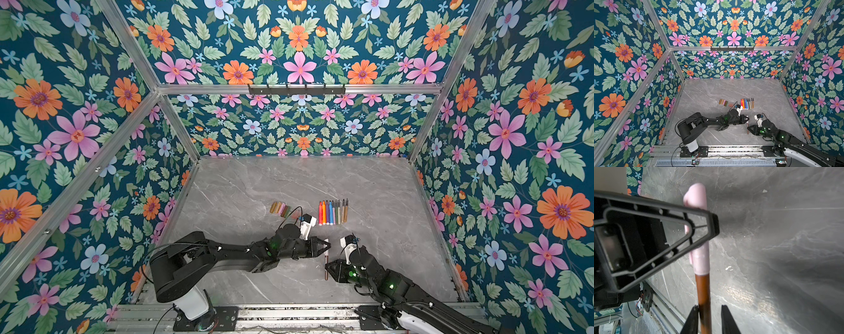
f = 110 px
How far to the side of the end effector does the brown pen at (x=703, y=289) lie? Measure in mm.
=> 3 mm left.
If I'm looking through this camera, how far away is the brown pen at (x=703, y=289)? Measure in mm.
=> 83 mm.
Up or down in the image to point at the brown pen at (x=703, y=289)?
=> Up.
